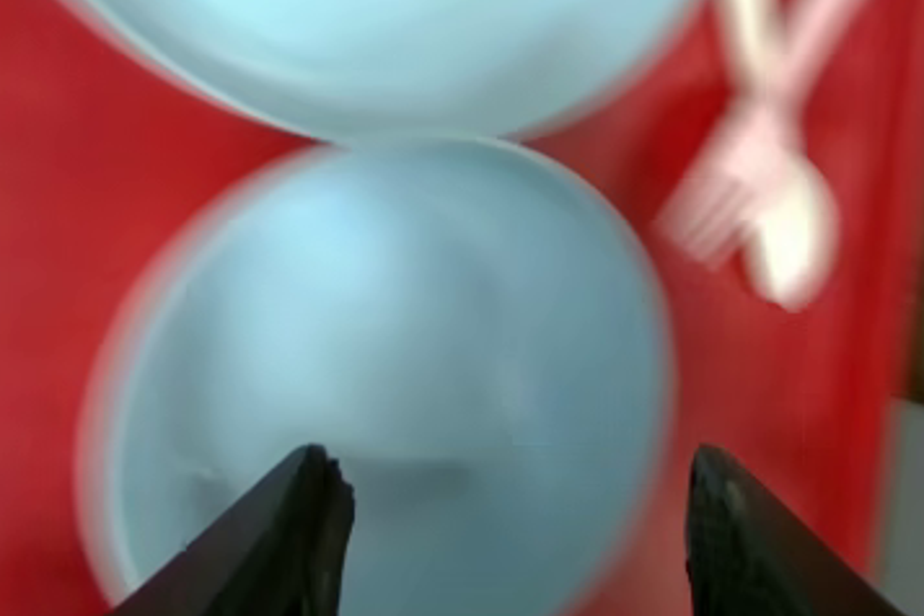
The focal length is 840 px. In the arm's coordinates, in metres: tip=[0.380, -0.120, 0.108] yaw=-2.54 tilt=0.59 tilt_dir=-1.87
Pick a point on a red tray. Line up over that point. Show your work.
Red tray: at (9, 161)
Spot straight below the gripper: (289, 294)
Offset right in the image ≈ -0.054 m
Offset up in the image ≈ 0.031 m
Image right, in the arm's axes = (cos(yaw), sin(yaw)) = (cos(-2.54), sin(-2.54)) = (-0.824, -0.566)
Image up, in the arm's axes = (-sin(yaw), cos(yaw)) = (0.566, -0.824)
Move = offset right * image right + offset up * image up = -0.054 * (-0.824, -0.566) + 0.031 * (0.566, -0.824) = (0.062, 0.005) m
Goal = tip + move = (0.380, -0.120) + (0.062, 0.005) = (0.442, -0.115) m
Distance to move = sqrt(0.062^2 + 0.005^2) = 0.062 m
Already lined up (within 0.02 m)? 0.062 >= 0.02, so no
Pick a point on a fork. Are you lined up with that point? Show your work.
Fork: at (744, 174)
Spot straight below the gripper: (289, 294)
Offset right in the image ≈ 0.124 m
Offset up in the image ≈ 0.025 m
Image right, in the arm's axes = (cos(yaw), sin(yaw)) = (cos(-2.54), sin(-2.54)) = (-0.824, -0.566)
Image up, in the arm's axes = (-sin(yaw), cos(yaw)) = (0.566, -0.824)
Move = offset right * image right + offset up * image up = 0.124 * (-0.824, -0.566) + 0.025 * (0.566, -0.824) = (-0.088, -0.091) m
Goal = tip + move = (0.380, -0.120) + (-0.088, -0.091) = (0.292, -0.211) m
Distance to move = sqrt((-0.088)^2 + (-0.091)^2) = 0.127 m
Lined up (within 0.02 m)? 0.127 >= 0.02, so no
